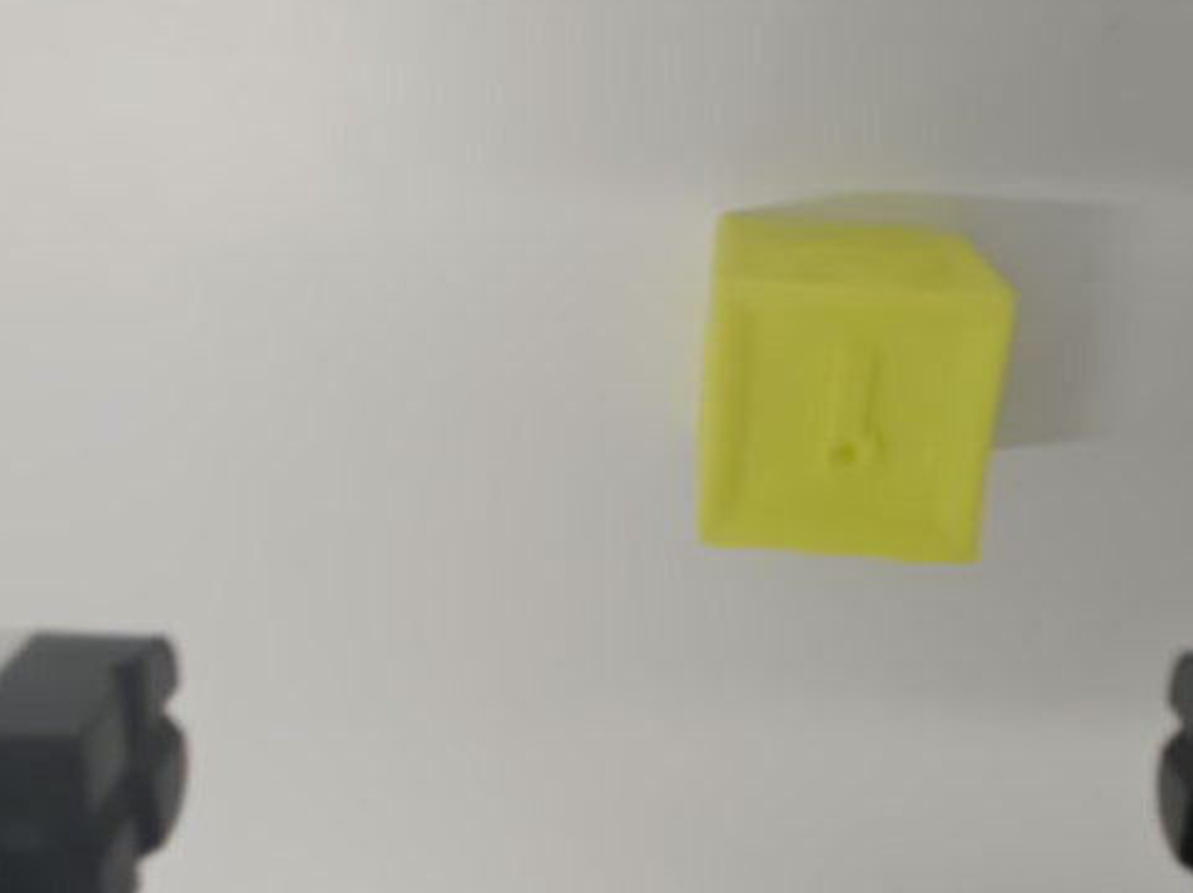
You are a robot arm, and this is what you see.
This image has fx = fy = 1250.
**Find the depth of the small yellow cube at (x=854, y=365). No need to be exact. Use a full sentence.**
The distance from the camera to the small yellow cube at (x=854, y=365) comes out to 233 millimeters.

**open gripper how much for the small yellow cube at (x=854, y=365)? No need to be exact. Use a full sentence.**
The true width of the small yellow cube at (x=854, y=365) is 55 millimeters.

